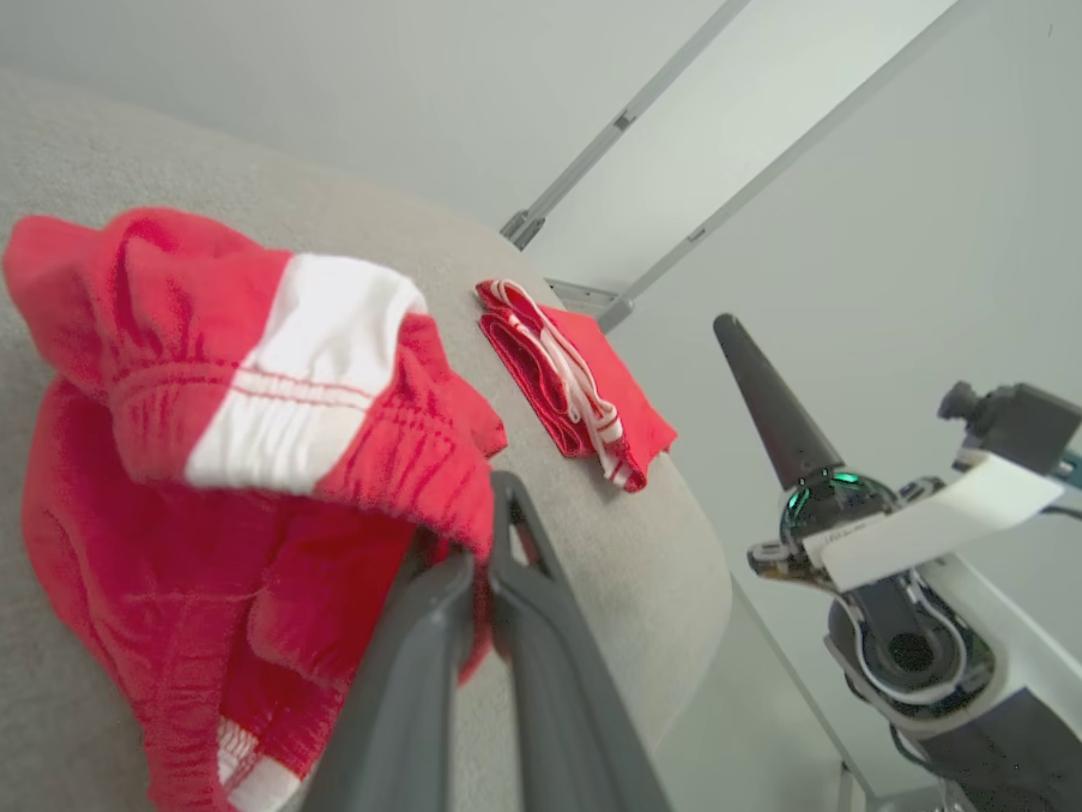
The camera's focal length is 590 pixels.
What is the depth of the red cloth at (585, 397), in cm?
46.9
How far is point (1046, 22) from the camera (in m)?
0.871
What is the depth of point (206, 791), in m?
0.141
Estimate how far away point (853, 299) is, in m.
1.055
